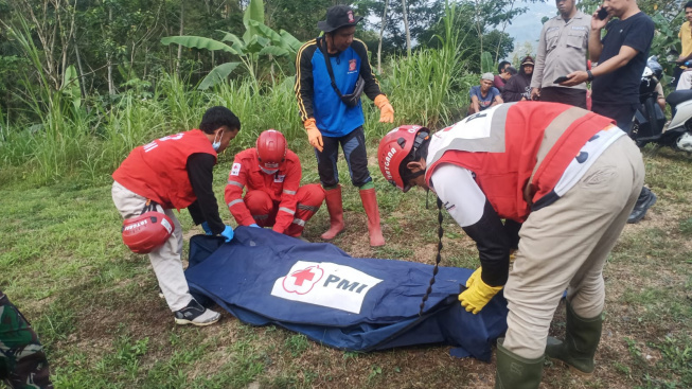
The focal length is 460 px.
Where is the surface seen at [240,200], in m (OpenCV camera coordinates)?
(-0.89, 0.05, 3.86)

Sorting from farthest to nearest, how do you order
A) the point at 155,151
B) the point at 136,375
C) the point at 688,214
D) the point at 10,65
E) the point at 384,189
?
the point at 10,65, the point at 384,189, the point at 688,214, the point at 155,151, the point at 136,375

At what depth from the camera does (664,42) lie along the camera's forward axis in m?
8.02

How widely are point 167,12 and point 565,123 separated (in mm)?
13543

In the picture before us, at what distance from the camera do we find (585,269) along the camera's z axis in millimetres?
2014

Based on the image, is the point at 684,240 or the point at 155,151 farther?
the point at 684,240

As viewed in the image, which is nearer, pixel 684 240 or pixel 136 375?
pixel 136 375

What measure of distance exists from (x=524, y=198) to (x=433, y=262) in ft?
6.00

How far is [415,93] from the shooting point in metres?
7.23

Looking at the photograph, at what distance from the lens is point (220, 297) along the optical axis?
2.96 m

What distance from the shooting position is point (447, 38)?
7031mm

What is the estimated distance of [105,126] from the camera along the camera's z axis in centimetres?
749

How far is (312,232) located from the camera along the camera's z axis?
4.50m

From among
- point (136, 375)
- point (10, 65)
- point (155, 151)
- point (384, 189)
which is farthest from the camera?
point (10, 65)

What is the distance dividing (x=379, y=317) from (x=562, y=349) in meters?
0.93

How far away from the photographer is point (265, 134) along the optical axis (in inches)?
152

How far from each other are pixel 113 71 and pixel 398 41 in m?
12.4

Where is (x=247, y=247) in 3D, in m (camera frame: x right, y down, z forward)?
(-0.70, 0.38, 3.28)

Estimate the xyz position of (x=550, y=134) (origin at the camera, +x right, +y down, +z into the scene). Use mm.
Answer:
(798, -236, 1792)

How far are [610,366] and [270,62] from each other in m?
9.12

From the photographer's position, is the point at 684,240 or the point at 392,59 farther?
the point at 392,59

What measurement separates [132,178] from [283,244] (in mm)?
1070

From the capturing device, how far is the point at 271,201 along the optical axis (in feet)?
13.6
